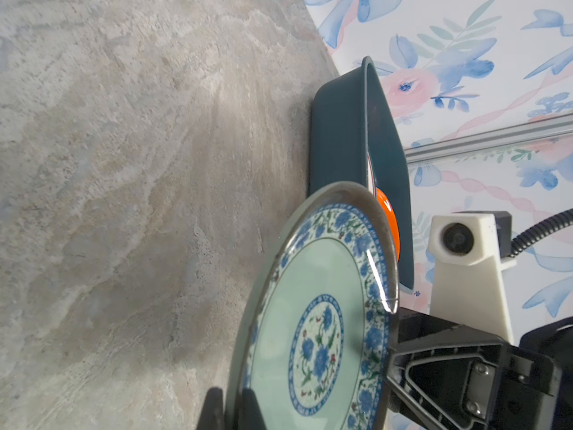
<question>Note to self: check how much farther the surface at (x=415, y=381) is from the camera than the surface at (x=297, y=401).
a: 4.1 centimeters
b: 27.4 centimeters
c: 14.5 centimeters
d: 7.7 centimeters</question>
<answer>d</answer>
<question>Please give distance of the surface at (x=297, y=401) from the surface at (x=193, y=76).
a: 69.1 centimeters
b: 36.9 centimeters
c: 129.2 centimeters
d: 19.7 centimeters</question>
<answer>d</answer>
<question>Is the surface at (x=517, y=61) more distant from the camera than 100 centimeters?
a: No
b: Yes</question>
<answer>a</answer>
<question>How far does the surface at (x=513, y=357) lie from the point of view of this shot?
a: 10.2 centimeters
b: 20.3 centimeters
c: 5.1 centimeters
d: 40.4 centimeters</question>
<answer>b</answer>
<question>how far between the surface at (x=513, y=357) and the surface at (x=399, y=193)
a: 47.3 centimeters
b: 78.9 centimeters</question>
<answer>a</answer>
<question>Quick one: depth of the surface at (x=193, y=76)?
a: 20.9 centimeters
b: 7.3 centimeters
c: 12.4 centimeters</question>
<answer>a</answer>
